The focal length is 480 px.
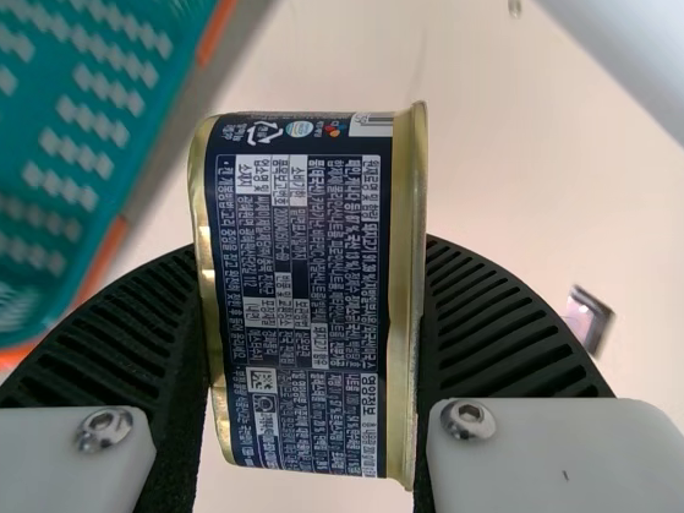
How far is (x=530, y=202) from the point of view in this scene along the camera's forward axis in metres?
0.408

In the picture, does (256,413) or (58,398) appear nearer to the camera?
(58,398)

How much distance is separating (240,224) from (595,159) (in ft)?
1.395

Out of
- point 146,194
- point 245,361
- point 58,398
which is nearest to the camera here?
point 58,398

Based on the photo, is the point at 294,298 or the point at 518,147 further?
the point at 518,147

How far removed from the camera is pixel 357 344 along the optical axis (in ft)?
0.336

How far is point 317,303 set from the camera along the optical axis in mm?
101

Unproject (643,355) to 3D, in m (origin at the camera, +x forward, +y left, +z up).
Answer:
(0.490, -0.313, -0.103)

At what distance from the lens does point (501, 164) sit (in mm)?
390

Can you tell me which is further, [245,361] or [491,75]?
[491,75]

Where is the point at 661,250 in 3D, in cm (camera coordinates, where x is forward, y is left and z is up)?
(47.7, -32.6, 0.6)

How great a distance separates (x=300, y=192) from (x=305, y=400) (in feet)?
0.155

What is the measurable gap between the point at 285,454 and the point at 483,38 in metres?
0.356

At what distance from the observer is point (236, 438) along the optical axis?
11.5 centimetres

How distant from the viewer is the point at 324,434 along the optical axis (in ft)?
0.365

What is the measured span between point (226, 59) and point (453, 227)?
20.7 cm

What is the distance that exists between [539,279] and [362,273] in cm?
36.1

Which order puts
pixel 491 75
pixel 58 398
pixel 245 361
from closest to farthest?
pixel 58 398
pixel 245 361
pixel 491 75

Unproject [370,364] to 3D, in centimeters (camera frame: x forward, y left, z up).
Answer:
(10.3, -0.6, -2.3)

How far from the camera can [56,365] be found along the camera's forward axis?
87 millimetres

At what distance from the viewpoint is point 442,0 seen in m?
0.346

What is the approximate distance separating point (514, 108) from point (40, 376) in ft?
1.279

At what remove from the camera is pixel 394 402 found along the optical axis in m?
0.106
